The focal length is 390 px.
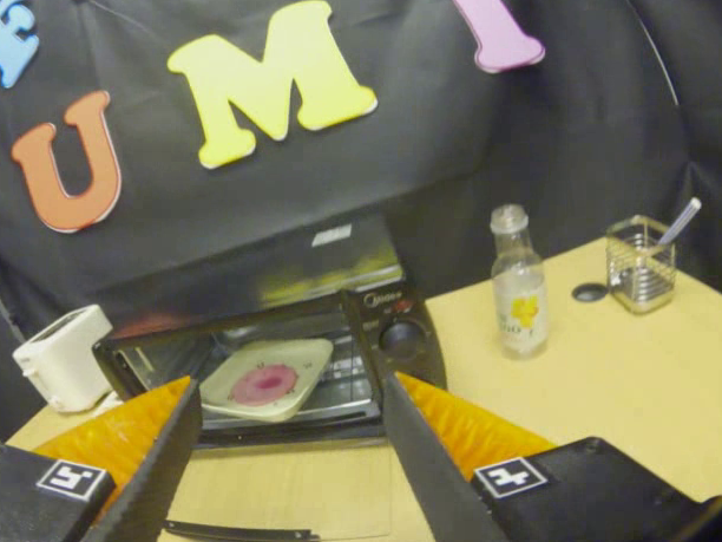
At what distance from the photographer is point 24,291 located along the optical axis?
0.64 meters

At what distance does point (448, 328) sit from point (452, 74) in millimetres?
502

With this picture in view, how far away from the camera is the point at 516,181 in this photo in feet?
2.21

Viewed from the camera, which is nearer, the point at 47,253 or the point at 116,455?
the point at 116,455

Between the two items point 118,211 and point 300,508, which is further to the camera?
point 118,211

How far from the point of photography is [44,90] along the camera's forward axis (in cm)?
51.1

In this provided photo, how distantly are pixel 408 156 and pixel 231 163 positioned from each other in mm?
328

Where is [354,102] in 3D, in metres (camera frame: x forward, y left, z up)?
(0.622, 0.001, 0.342)

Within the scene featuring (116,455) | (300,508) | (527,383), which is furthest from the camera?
(527,383)

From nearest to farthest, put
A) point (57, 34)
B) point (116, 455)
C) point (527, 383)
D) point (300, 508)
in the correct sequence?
point (116, 455), point (300, 508), point (527, 383), point (57, 34)

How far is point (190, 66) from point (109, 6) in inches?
11.80

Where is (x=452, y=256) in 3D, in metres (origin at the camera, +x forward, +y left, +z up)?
(0.720, -0.178, 0.028)

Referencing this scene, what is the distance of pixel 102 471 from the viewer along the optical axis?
63 millimetres

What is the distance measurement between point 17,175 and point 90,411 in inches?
24.35

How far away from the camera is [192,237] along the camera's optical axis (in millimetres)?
676

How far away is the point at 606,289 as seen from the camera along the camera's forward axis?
1.558 feet

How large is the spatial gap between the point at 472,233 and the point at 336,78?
413 mm

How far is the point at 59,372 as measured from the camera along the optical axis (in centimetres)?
47.5

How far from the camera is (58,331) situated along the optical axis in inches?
19.97

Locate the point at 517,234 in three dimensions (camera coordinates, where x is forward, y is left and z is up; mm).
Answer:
(385, -171, 40)

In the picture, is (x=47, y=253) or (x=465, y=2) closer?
(x=465, y=2)

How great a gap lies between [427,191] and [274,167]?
287 millimetres

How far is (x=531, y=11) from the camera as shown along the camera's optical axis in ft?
1.78
